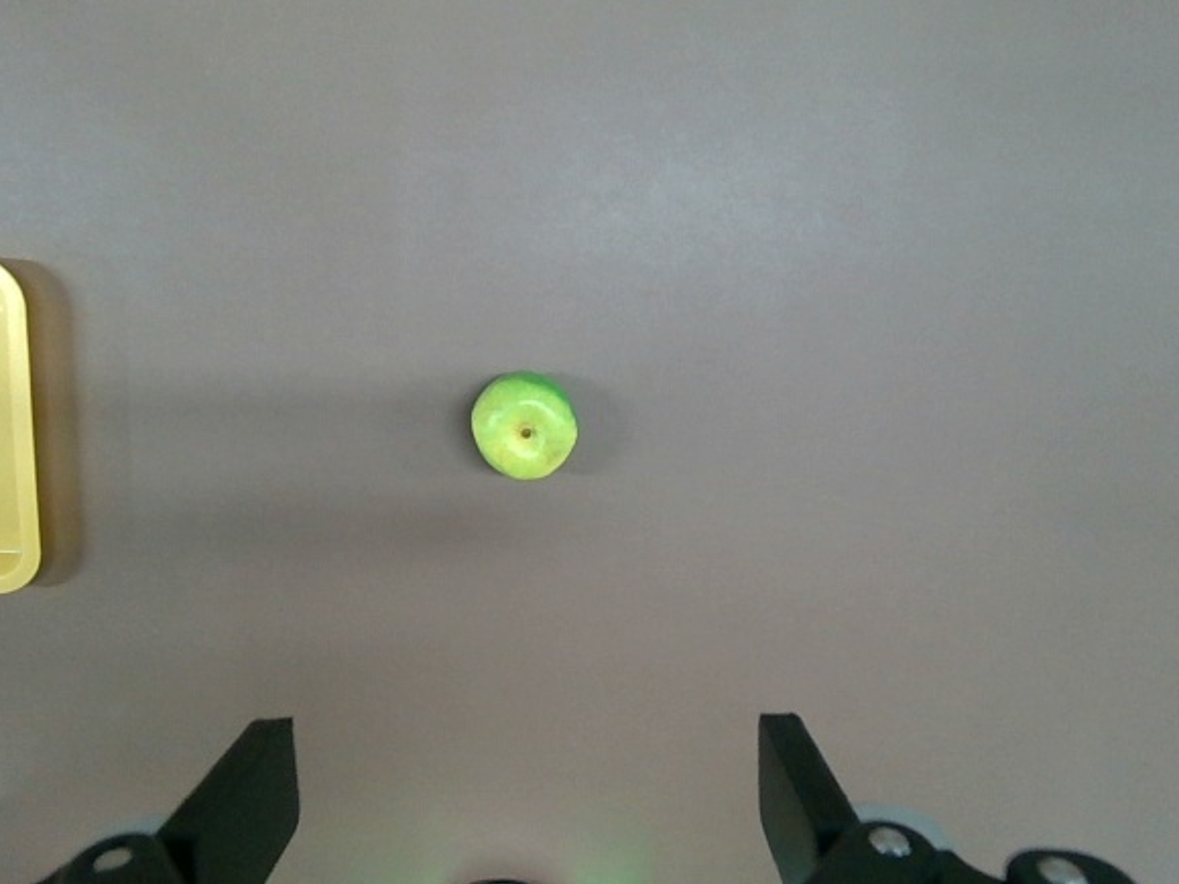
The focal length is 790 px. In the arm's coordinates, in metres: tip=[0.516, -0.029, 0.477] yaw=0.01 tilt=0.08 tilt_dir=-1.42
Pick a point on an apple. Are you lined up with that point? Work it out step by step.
Apple: at (527, 427)
Going straight down, the gripper lands at: (552, 417)
Error right in the image ≈ -0.019 m
Error up in the image ≈ -0.009 m
Image right, in the arm's axes = (cos(yaw), sin(yaw)) = (cos(0.01), sin(0.01)) = (1.000, 0.010)
Image up, in the arm's axes = (-sin(yaw), cos(yaw)) = (-0.010, 1.000)
Move = error right × image right + error up × image up = -0.019 × (1.000, 0.010) + (-0.009) × (-0.010, 1.000) = (-0.019, -0.009) m
Target = tip + move = (0.516, -0.029) + (-0.019, -0.009) = (0.497, -0.038) m
Length of the move = √((-0.019)² + (-0.009)²) = 0.021 m
Lined up (within 0.02 m)? 0.021 ≥ 0.02, so no
